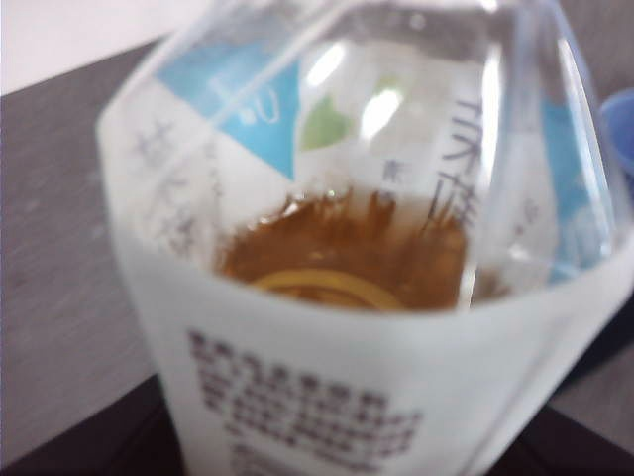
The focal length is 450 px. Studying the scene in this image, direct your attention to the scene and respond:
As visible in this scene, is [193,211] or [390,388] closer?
[390,388]

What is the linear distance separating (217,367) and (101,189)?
0.397 m

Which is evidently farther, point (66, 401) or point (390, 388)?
point (66, 401)

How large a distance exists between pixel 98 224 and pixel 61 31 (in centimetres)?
24.4

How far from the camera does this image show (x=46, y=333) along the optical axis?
36.1 cm

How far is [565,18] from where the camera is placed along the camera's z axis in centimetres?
55.2

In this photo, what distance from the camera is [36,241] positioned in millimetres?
416

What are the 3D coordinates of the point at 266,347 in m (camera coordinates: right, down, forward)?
(-0.013, 0.025, 0.103)

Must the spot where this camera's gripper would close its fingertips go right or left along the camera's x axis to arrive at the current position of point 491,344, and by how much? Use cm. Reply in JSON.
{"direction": "right", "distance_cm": 7.4}

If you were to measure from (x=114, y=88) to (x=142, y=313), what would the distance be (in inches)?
16.52

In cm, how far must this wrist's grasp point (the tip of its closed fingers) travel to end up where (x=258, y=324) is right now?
10.9

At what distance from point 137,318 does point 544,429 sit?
0.344m

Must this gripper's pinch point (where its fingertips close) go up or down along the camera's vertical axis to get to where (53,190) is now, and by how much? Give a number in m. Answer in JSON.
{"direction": "up", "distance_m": 0.077}

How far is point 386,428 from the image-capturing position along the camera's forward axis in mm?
65

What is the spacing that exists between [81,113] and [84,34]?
0.296 ft

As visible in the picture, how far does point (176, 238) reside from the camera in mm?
268

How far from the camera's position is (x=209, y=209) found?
0.283 m

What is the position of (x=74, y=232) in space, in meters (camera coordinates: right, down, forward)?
(-0.231, -0.006, 0.418)

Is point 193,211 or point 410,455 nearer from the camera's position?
point 410,455

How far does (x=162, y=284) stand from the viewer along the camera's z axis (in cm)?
22.5

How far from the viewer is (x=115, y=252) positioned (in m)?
0.386

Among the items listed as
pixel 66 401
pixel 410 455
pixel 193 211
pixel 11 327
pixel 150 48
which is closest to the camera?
pixel 410 455

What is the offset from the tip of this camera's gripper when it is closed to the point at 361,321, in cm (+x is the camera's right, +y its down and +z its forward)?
(1.1, -0.3, 2.0)

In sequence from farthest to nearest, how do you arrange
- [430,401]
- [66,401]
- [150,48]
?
[150,48]
[66,401]
[430,401]

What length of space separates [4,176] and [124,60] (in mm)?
201

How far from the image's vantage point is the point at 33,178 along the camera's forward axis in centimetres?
46.4

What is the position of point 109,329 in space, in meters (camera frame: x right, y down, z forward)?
(-0.171, 0.072, 0.359)
